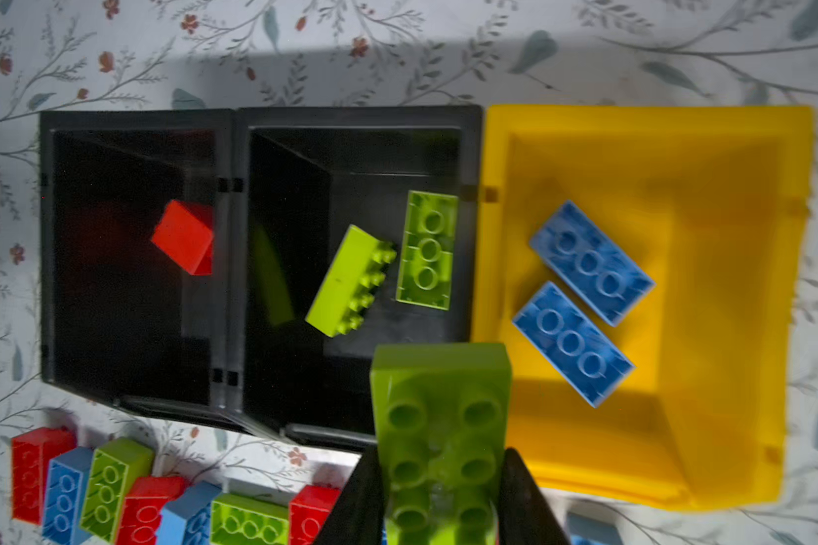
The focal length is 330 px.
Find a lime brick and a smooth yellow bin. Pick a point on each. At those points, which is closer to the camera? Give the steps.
Lime brick: pixel (438, 385), depth ≈ 7.2 cm
Smooth yellow bin: pixel (689, 181), depth ≈ 17.9 cm
Compare the depths: 7.2 < 17.9
Answer: lime brick
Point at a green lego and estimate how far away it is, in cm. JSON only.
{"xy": [426, 248], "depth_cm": 19.5}
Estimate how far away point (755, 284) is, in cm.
13.7
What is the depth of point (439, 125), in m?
0.143
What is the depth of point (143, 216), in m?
0.215
